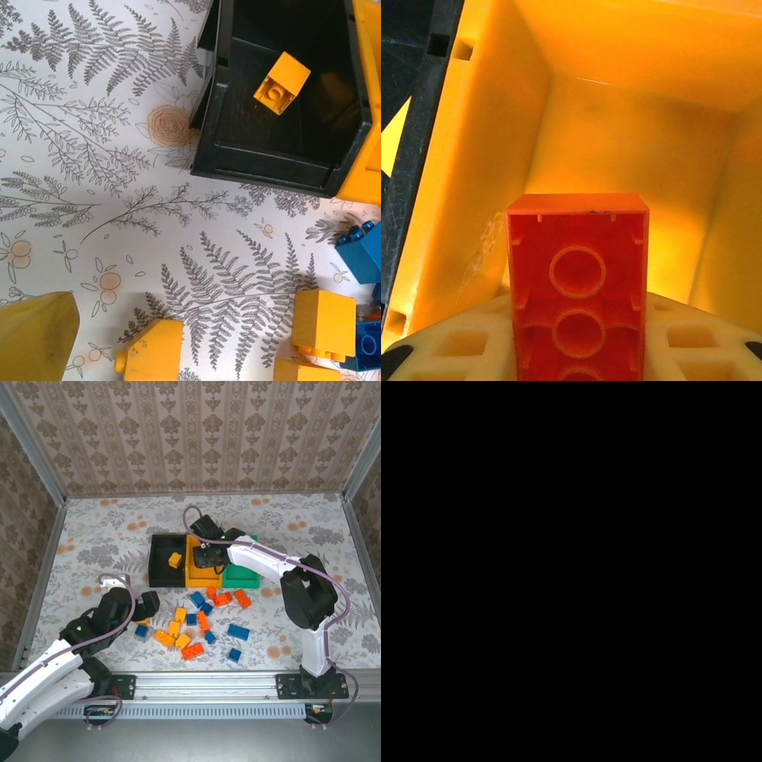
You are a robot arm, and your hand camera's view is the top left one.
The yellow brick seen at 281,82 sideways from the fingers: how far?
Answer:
4.7 cm to the right, roughly.
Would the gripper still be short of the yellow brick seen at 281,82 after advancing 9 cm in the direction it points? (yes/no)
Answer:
Yes.
